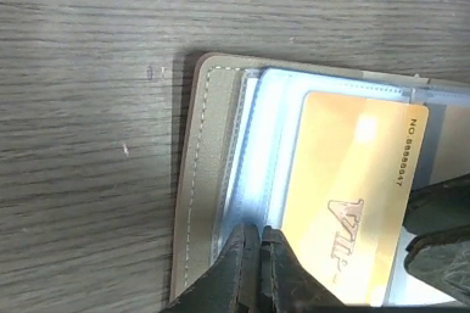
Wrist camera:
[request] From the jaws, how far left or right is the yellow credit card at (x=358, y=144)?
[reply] My estimate is 3 cm to the right.
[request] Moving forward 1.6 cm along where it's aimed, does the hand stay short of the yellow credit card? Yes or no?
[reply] yes
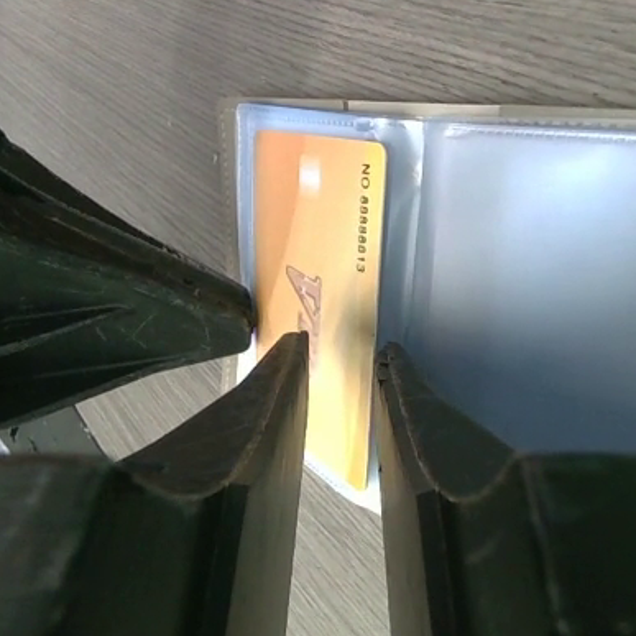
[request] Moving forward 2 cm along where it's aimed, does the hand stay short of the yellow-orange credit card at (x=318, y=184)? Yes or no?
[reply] yes
